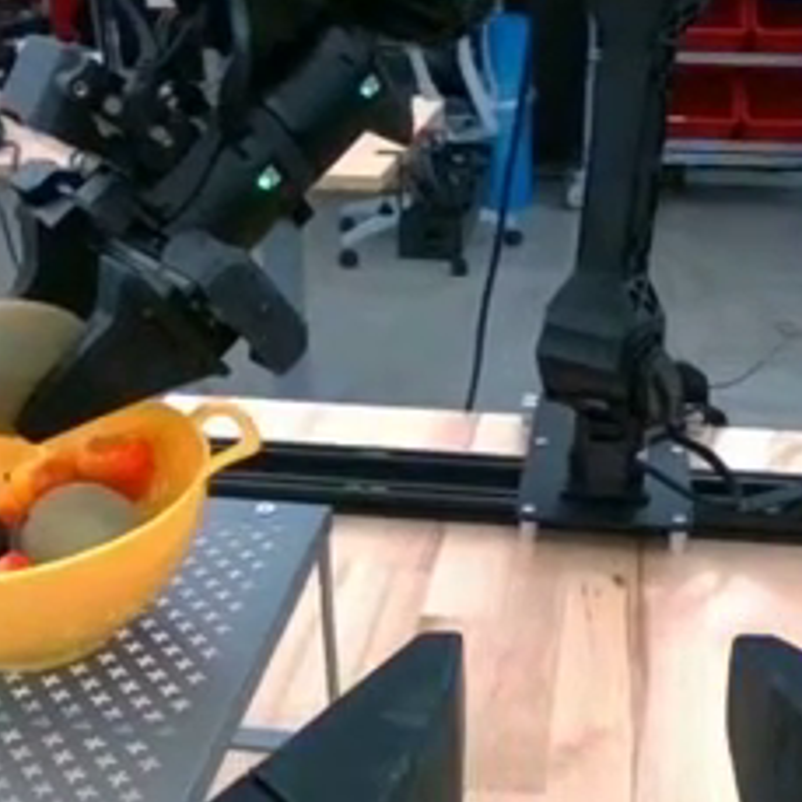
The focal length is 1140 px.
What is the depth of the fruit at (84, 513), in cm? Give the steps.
Physical size ≈ 4.3 cm
Opposite edges: (18, 540), (125, 497)
Apparent size = √((125 − 18)² + (540 − 497)²) = 115 px
Depth = focal length × physical size / apparent size = 1140 × 4.3 / 115 = 42.6 cm
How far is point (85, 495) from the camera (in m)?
0.451
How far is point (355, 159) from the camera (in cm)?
211.7
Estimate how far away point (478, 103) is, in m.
3.529
